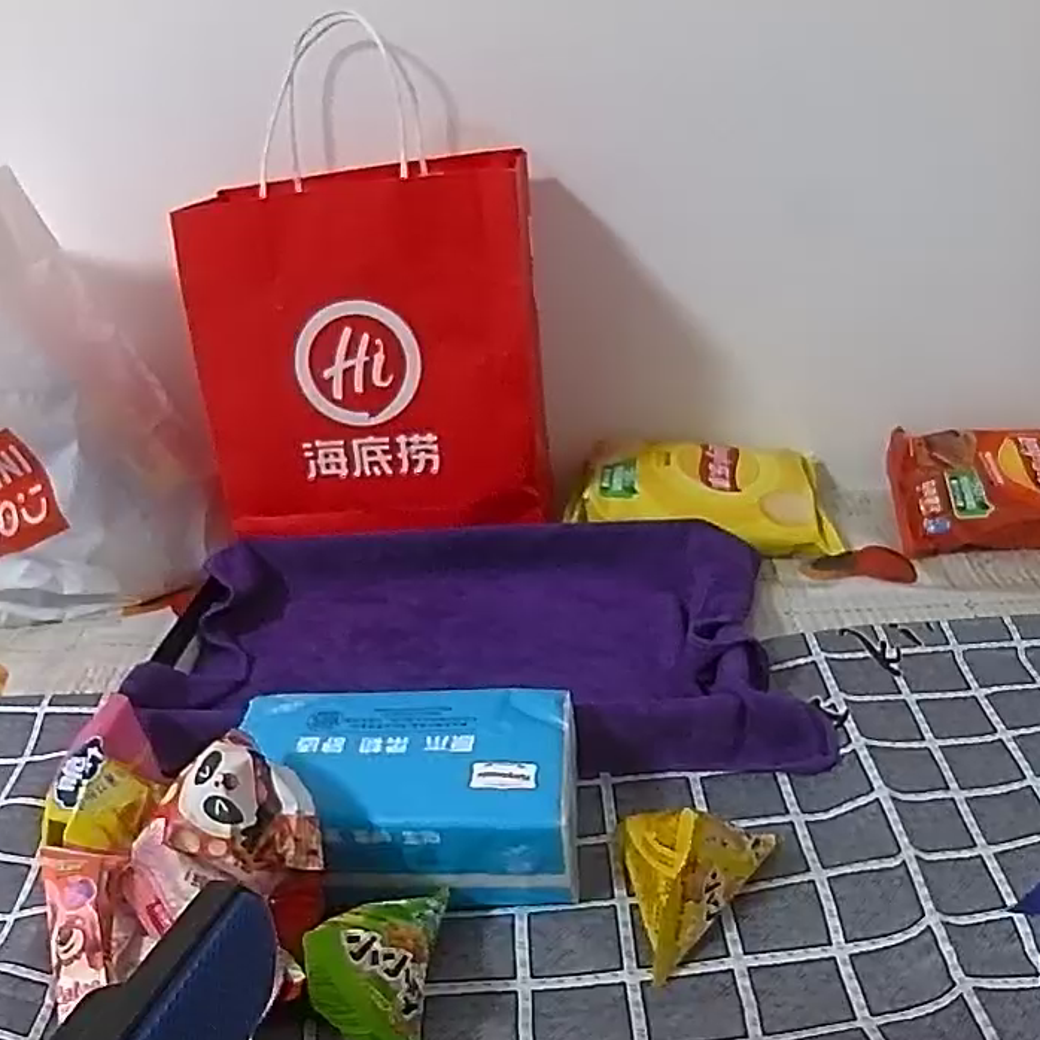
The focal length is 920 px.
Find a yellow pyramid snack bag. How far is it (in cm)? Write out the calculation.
Pixel: (684, 864)
Edge pixels: (620, 831), (719, 912)
Apparent size = √((719 − 620)² + (912 − 831)²) = 128 px
Real size ≈ 5.2 cm
Depth = focal length × real size / apparent size = 920 × 5.2 / 128 = 37.4 cm
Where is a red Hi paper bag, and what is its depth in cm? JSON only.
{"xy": [361, 319], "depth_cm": 52.5}
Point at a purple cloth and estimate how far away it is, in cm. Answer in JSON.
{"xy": [619, 616], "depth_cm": 56.3}
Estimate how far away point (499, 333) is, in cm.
53.3
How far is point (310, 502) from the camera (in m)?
0.594
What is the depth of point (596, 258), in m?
0.619
